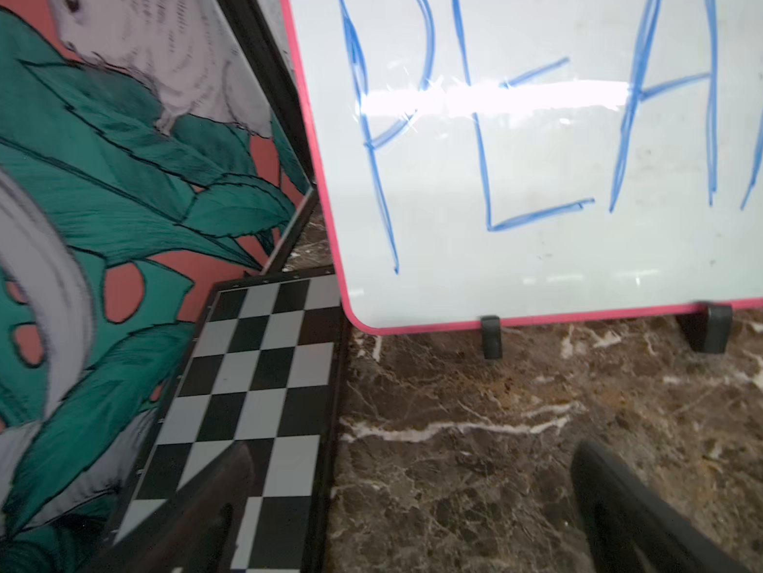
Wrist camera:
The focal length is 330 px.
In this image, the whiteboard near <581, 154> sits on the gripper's right.
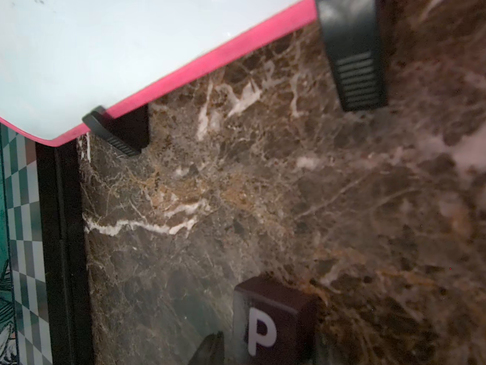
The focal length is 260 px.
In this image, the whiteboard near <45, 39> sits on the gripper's left.
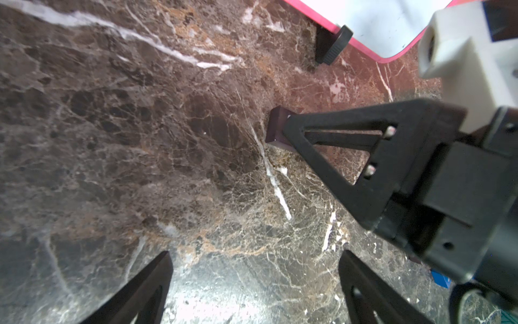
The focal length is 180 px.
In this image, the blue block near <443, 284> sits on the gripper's right.
